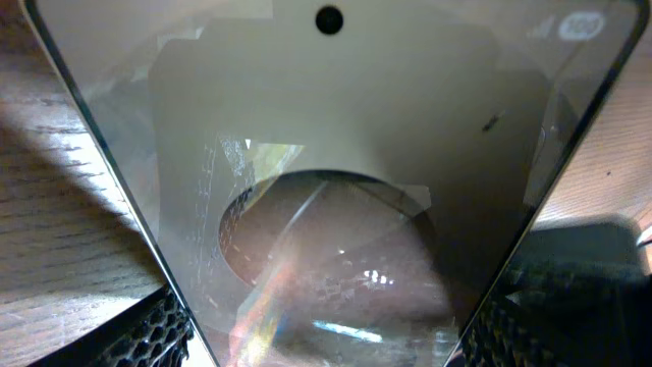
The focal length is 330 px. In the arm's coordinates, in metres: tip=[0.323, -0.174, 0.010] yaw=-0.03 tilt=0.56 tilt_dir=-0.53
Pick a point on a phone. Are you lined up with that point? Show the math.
Phone: at (338, 138)
Where the gripper would land: (325, 300)
Offset right in the image: about 0.004 m
Offset up in the image: about 0.052 m
Image right, in the arm's axes = (cos(yaw), sin(yaw)) = (cos(-0.03), sin(-0.03)) = (1.000, -0.030)
Image up, in the arm's axes = (-sin(yaw), cos(yaw)) = (0.030, 1.000)
Move = offset right * image right + offset up * image up = 0.004 * (1.000, -0.030) + 0.052 * (0.030, 1.000) = (0.006, 0.052) m
Goal = tip + move = (0.323, -0.174) + (0.006, 0.052) = (0.329, -0.122) m
Length of the move = sqrt(0.006^2 + 0.052^2) = 0.052 m
Lined up (within 0.02 m)? 0.052 >= 0.02, so no
